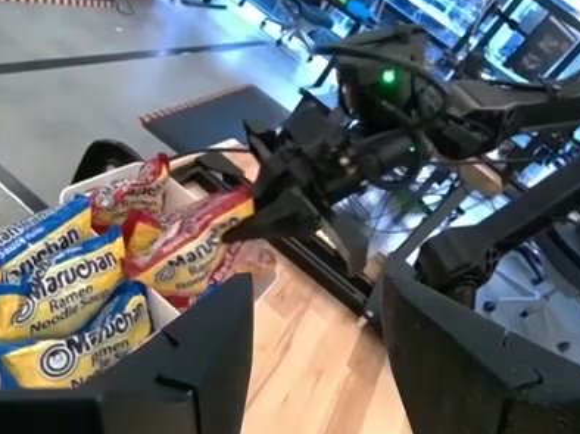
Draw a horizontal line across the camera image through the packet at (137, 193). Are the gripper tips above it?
no
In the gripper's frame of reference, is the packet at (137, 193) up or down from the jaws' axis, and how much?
84 millimetres down
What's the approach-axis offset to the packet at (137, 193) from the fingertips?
340 millimetres
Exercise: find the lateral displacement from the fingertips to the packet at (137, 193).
143 millimetres to the left
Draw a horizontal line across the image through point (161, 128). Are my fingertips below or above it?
below
